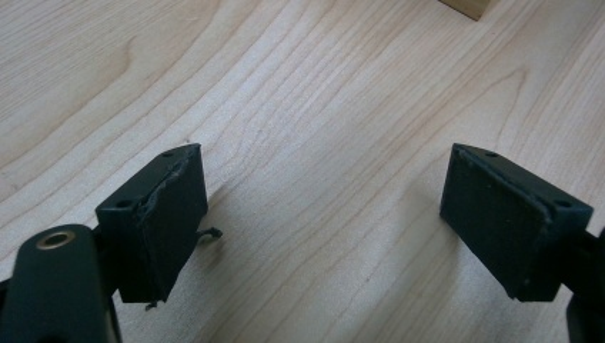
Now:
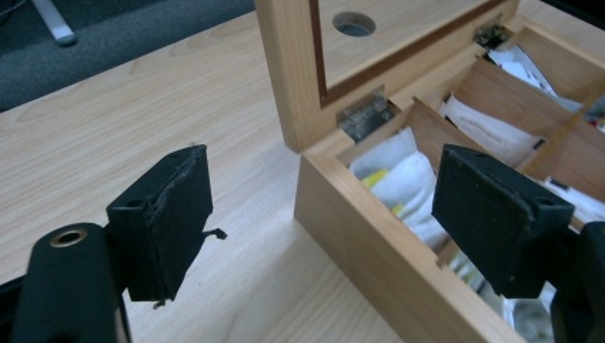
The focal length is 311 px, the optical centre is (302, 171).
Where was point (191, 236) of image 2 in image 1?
on the gripper
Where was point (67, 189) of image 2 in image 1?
out of view
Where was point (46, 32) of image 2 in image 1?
out of view
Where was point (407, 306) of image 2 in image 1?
out of view
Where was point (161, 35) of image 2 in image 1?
out of view
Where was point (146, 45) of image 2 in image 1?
out of view
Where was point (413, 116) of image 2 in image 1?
out of view
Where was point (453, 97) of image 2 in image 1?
out of view
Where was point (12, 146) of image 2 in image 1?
out of view
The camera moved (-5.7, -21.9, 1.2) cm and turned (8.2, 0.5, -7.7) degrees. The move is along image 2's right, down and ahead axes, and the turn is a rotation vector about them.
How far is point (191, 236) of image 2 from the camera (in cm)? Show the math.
Match in image 1: it moves with the camera, so can't triangulate
Depth ~ 9.0 cm
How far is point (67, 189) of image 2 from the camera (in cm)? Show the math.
Match in image 1: out of view, so can't triangulate
Depth ~ 21.5 cm
